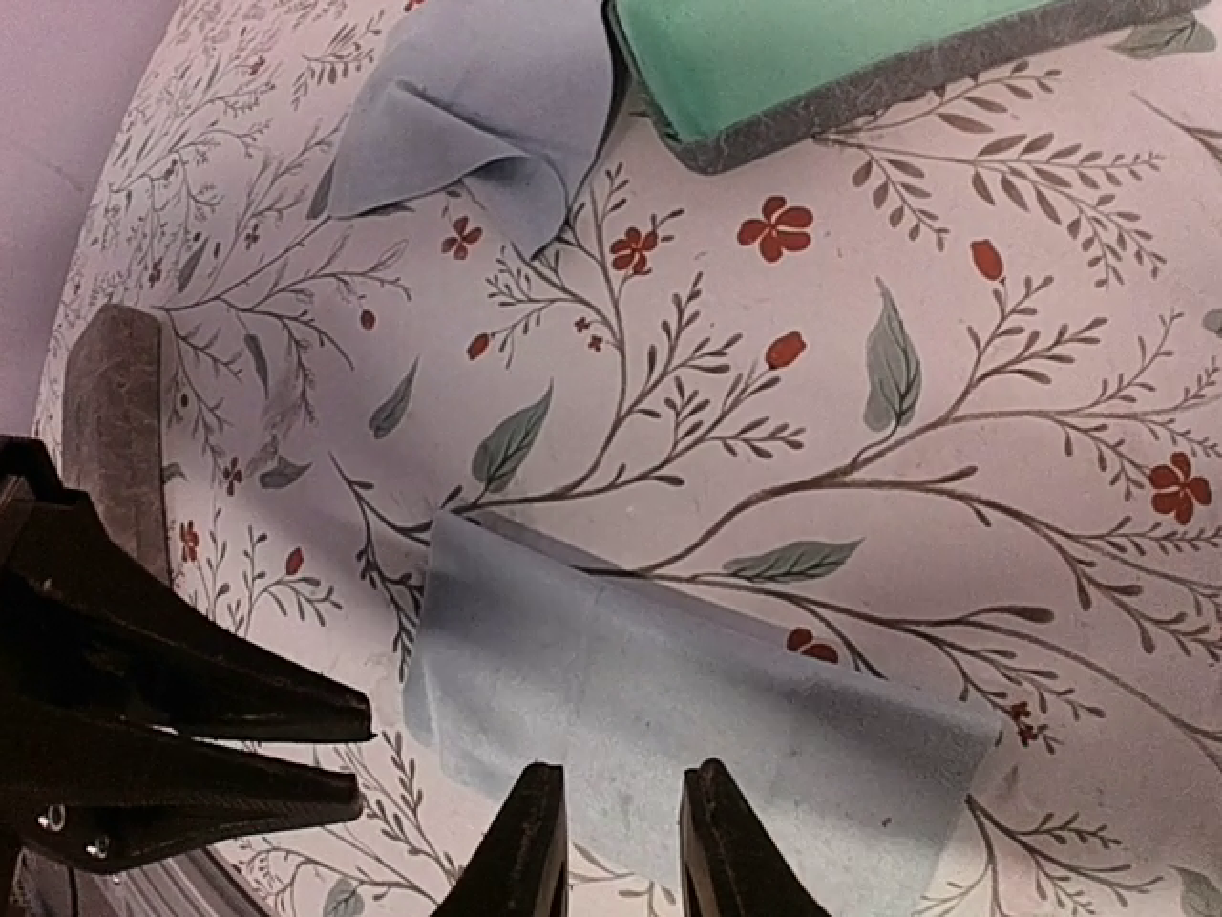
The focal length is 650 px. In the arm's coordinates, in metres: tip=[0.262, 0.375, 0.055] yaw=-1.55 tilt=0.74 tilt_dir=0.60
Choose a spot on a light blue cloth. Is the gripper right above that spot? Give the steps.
Light blue cloth: pixel (548, 663)
Where the gripper would land: (714, 722)
Offset right in the picture ≈ -0.041 m
Offset up in the picture ≈ 0.011 m
Picture right, in the arm's axes = (cos(yaw), sin(yaw)) = (cos(-1.55), sin(-1.55)) = (0.021, -1.000)
Picture up, in the arm's axes = (-sin(yaw), cos(yaw)) = (1.000, 0.021)
Move = offset right × picture right + offset up × picture up = -0.041 × (0.021, -1.000) + 0.011 × (1.000, 0.021) = (0.010, 0.041) m
Target = tip + move = (0.262, 0.375) + (0.010, 0.041) = (0.272, 0.416) m
Distance to move = √(0.010² + 0.041²) = 0.042 m
Lined up (within 0.02 m)? 0.042 ≥ 0.02, so no
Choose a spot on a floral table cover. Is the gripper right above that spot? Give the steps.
Floral table cover: pixel (875, 386)
Where the gripper would land: (714, 722)
Offset right in the picture ≈ 0.038 m
Offset up in the picture ≈ 0.069 m
Picture right, in the arm's axes = (cos(yaw), sin(yaw)) = (cos(-1.55), sin(-1.55)) = (0.021, -1.000)
Picture up, in the arm's axes = (-sin(yaw), cos(yaw)) = (1.000, 0.021)
Move = offset right × picture right + offset up × picture up = 0.038 × (0.021, -1.000) + 0.069 × (1.000, 0.021) = (0.070, -0.037) m
Target = tip + move = (0.262, 0.375) + (0.070, -0.037) = (0.332, 0.338) m
Distance to move = √(0.070² + (-0.037)²) = 0.079 m
Lined up (within 0.02 m)? 0.079 ≥ 0.02, so no
